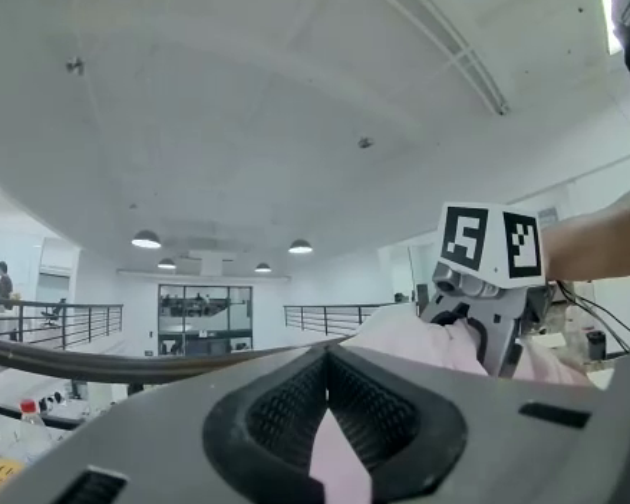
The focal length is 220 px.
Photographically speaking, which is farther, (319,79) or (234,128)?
(234,128)

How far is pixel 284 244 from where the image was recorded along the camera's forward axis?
22.502 ft

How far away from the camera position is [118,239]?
5297 millimetres

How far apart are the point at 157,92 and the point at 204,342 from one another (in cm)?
706.3

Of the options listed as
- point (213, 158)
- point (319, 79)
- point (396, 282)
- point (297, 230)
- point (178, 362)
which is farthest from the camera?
point (297, 230)

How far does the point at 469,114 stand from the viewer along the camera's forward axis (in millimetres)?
2431

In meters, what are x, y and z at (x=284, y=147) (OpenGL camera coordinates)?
(-0.494, 1.692, -3.255)

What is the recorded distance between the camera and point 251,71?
196.0cm

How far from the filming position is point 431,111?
2491 millimetres

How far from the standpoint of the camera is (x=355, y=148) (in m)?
3.374

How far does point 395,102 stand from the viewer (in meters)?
2.411

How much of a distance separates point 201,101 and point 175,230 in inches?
169.79

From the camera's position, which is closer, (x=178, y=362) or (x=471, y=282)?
(x=471, y=282)

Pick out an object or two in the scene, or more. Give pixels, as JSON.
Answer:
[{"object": "pink strip", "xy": [342, 497]}]

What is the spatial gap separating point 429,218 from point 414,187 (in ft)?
2.092

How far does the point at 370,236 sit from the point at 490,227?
4377 millimetres

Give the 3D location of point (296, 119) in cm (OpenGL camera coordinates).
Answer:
(-27.1, 186.8, -274.8)

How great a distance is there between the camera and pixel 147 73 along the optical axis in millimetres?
1683
